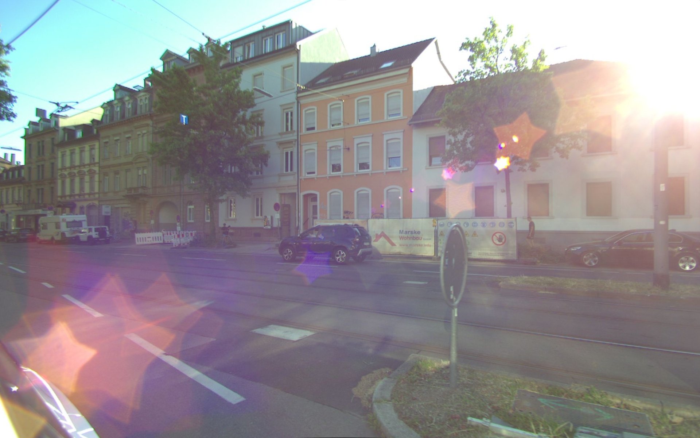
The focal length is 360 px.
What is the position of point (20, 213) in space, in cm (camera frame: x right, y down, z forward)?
(-4485, -61, 5034)

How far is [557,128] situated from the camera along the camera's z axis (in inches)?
608

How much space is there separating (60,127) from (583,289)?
61632 mm

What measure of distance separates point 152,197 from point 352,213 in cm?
2346

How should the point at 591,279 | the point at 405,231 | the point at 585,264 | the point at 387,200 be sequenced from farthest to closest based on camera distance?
the point at 387,200 → the point at 405,231 → the point at 585,264 → the point at 591,279

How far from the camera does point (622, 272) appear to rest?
12.3 meters

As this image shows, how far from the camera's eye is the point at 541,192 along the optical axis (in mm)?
20046

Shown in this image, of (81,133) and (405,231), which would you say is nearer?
(405,231)

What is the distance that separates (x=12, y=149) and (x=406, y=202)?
37533 millimetres

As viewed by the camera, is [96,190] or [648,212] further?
[96,190]

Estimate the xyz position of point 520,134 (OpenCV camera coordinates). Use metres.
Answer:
(7.24, -3.31, 14.93)

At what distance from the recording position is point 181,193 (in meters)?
35.6

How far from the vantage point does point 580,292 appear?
7.95 meters

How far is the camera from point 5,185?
187ft

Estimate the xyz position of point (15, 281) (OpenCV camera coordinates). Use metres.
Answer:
(-9.55, 1.79, 10.55)

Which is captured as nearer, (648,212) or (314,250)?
(314,250)

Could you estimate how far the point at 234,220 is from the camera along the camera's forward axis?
31.8 m

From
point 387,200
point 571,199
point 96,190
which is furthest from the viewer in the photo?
point 96,190

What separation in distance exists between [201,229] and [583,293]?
32.1 metres

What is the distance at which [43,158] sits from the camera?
168 feet

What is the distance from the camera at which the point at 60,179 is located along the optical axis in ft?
159

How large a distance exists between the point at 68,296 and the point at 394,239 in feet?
42.7

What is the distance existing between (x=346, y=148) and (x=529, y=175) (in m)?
12.2
